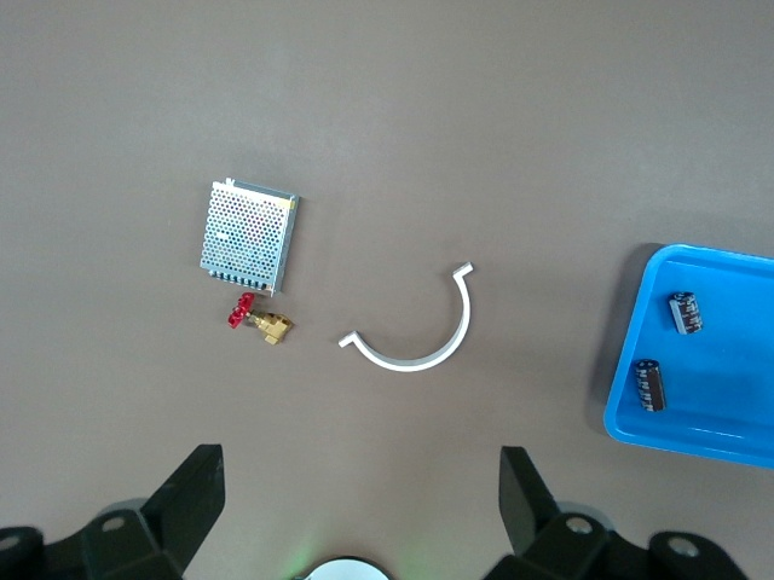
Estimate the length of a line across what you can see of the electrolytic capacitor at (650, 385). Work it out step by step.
Actual span ~ 7.0 cm
Edge pixels: (645, 359), (655, 411)
Span in pixels = sqrt((655 - 645)**2 + (411 - 359)**2) = 53 px
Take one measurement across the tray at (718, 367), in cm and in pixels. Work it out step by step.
Actual span ~ 26.4 cm
Edge pixels: (687, 452), (721, 250)
Span in pixels = sqrt((721 - 687)**2 + (452 - 250)**2) = 205 px
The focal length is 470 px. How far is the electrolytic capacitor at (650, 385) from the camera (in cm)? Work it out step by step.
Depth = focal length * actual span / span in pixels = 470 * 7.0 / 53 = 62.1 cm
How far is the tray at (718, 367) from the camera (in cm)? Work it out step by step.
Depth = focal length * actual span / span in pixels = 470 * 26.4 / 205 = 60.5 cm
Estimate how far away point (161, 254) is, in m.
0.63
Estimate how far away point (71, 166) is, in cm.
61.2
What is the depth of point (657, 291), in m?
0.59
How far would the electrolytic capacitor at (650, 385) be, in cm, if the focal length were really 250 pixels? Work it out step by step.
Depth = focal length * actual span / span in pixels = 250 * 7.0 / 53 = 33.0 cm
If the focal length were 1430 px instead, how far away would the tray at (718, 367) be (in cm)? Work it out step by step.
Depth = focal length * actual span / span in pixels = 1430 * 26.4 / 205 = 184.2 cm
